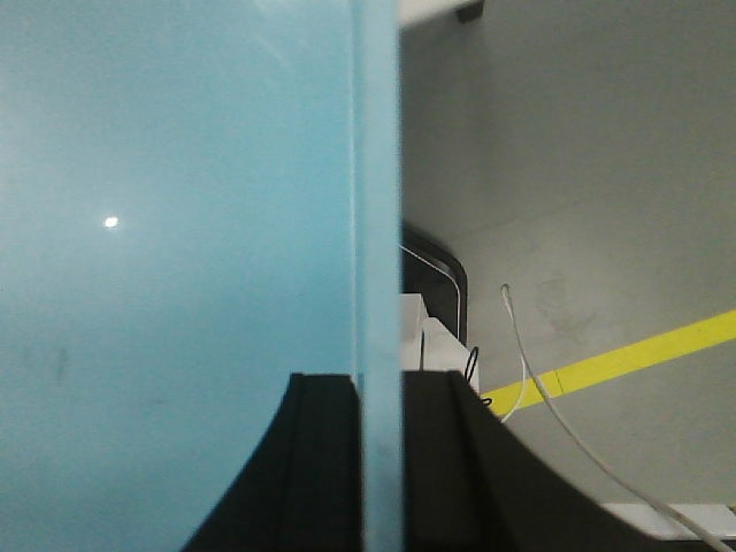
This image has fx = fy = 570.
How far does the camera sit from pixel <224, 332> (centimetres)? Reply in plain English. The range from the camera to pixel <224, 332> is 19.2 cm.
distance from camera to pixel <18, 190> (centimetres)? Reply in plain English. Pixel <18, 190> lies at roughly 19.3 cm from the camera.
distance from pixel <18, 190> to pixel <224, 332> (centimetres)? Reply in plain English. The vector from pixel <18, 190> to pixel <224, 332> has a length of 8.4 cm.
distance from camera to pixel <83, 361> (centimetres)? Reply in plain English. Pixel <83, 361> lies at roughly 19.2 cm from the camera.
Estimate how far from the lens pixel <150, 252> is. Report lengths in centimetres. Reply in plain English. The camera is separated from pixel <150, 252> by 18.9 cm.
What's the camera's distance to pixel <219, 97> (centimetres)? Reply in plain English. The depth of pixel <219, 97> is 19.4 cm.
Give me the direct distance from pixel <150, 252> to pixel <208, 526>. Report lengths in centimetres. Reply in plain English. Between pixel <150, 252> and pixel <208, 526>, the distance is 13.3 cm.
